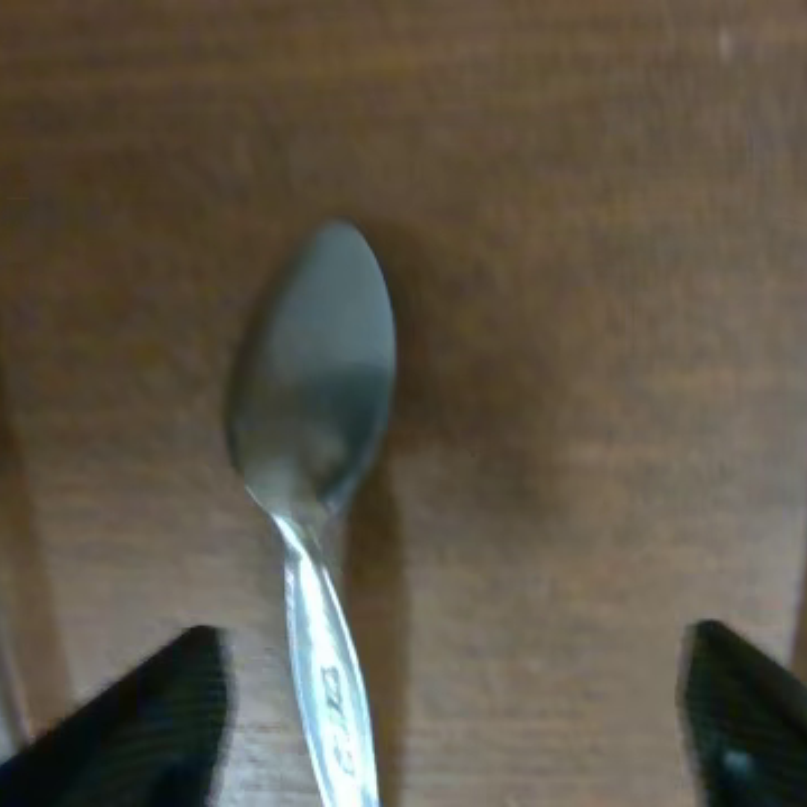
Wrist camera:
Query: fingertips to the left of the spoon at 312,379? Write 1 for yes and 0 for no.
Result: 0
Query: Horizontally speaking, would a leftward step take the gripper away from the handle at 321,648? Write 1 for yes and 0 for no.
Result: 0
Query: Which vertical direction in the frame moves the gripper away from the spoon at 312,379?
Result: down
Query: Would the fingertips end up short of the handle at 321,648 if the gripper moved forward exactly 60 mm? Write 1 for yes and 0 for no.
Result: 0
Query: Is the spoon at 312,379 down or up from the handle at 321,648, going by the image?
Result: up
